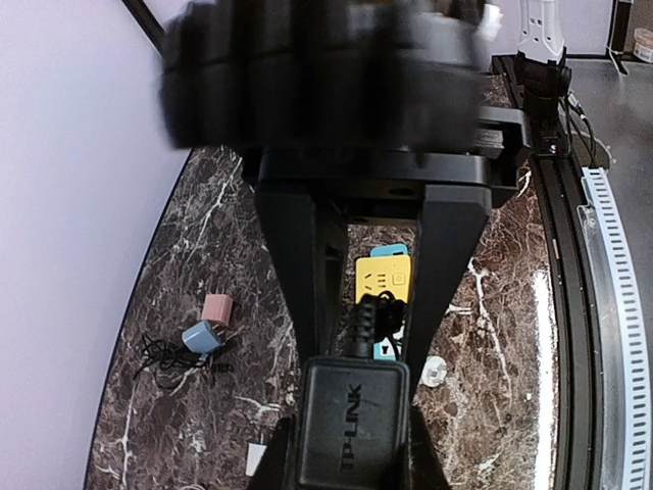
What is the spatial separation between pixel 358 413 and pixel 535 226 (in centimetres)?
45.0

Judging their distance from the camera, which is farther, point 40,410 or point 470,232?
point 40,410

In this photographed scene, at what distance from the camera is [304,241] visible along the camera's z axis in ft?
0.342

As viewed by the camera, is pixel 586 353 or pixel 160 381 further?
pixel 160 381

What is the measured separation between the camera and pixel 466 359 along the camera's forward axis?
0.370 m

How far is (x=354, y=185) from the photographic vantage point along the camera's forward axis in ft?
0.332

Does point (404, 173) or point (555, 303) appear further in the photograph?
point (555, 303)

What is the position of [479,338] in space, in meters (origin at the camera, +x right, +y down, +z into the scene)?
(0.192, 0.109, 0.377)

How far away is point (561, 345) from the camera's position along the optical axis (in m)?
0.331

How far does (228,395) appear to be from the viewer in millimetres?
451

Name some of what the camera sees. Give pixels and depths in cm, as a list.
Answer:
- plug [352, 429]: 7.4 cm

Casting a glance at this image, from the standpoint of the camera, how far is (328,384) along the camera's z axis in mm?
78

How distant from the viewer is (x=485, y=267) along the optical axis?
41.7 cm

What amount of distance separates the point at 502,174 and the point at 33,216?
64.0 cm

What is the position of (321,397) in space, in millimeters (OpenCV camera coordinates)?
(1, 36, 77)

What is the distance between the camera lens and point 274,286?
1.694ft

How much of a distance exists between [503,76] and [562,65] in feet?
0.729

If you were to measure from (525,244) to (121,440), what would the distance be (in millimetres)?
693
